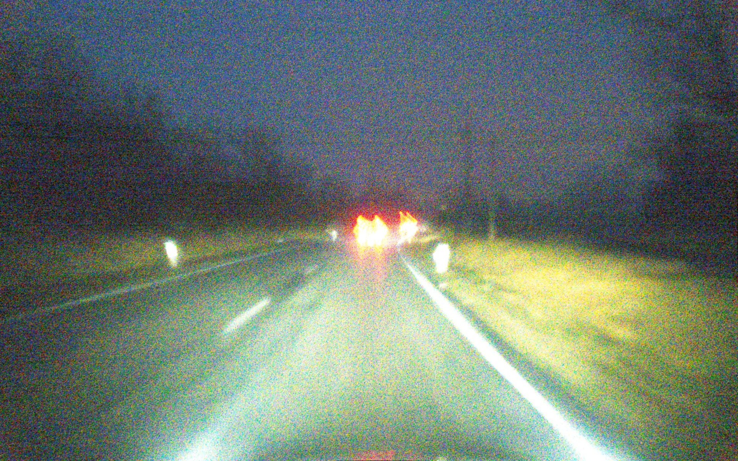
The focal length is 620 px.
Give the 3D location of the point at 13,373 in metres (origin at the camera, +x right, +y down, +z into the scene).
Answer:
(-3.68, 1.42, 6.31)

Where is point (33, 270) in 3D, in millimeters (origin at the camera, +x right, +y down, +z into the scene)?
(-9805, 1190, 17815)

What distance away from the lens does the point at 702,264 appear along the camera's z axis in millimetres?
13627

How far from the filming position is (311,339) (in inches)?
333

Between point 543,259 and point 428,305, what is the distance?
907cm

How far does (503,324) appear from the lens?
9.93 m

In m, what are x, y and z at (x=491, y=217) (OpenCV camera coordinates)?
(6.29, -0.50, 33.41)

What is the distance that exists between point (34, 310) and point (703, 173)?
2776 centimetres

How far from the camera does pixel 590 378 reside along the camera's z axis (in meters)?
6.30

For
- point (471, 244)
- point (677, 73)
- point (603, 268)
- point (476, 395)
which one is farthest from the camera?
point (471, 244)

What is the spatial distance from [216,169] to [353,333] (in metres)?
39.9

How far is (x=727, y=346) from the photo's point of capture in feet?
24.6

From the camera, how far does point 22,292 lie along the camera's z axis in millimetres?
15658

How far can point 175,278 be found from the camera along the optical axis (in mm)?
18340

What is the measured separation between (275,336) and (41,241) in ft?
49.2

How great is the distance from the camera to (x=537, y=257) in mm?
21614

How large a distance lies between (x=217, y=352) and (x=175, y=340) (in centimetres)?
89

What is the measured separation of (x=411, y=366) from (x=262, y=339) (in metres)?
2.52

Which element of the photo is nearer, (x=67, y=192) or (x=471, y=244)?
(x=67, y=192)

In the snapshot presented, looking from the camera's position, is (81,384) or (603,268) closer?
(81,384)

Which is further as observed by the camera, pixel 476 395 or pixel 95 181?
pixel 95 181

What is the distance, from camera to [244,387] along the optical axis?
609cm

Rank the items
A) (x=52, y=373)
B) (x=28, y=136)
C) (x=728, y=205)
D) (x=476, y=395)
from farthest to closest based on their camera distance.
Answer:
1. (x=28, y=136)
2. (x=728, y=205)
3. (x=52, y=373)
4. (x=476, y=395)
